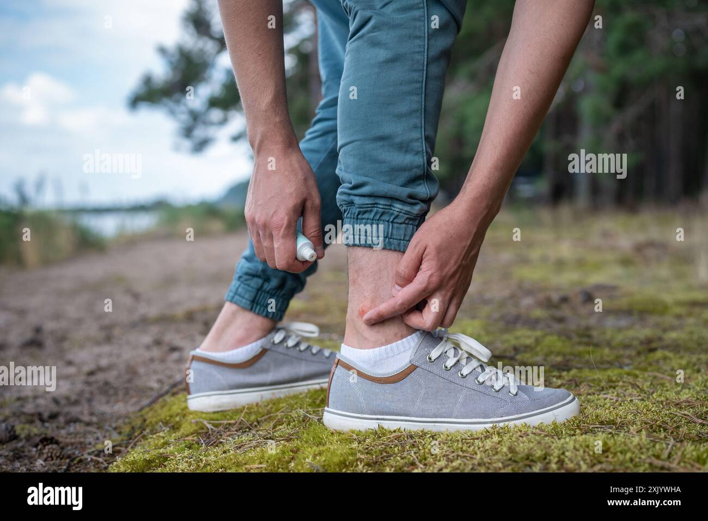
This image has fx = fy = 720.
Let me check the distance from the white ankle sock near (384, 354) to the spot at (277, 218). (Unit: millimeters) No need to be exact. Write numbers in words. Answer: One hundred ninety-nine millimetres.
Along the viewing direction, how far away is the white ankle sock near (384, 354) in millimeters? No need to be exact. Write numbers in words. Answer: Eight hundred thirty-four millimetres.
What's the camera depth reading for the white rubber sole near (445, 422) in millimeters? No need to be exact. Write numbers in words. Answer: Eight hundred seventeen millimetres.
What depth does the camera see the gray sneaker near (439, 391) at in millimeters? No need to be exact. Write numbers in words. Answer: Eight hundred twenty-five millimetres.
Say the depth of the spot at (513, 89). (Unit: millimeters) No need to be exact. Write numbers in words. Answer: Eight hundred fourteen millimetres.
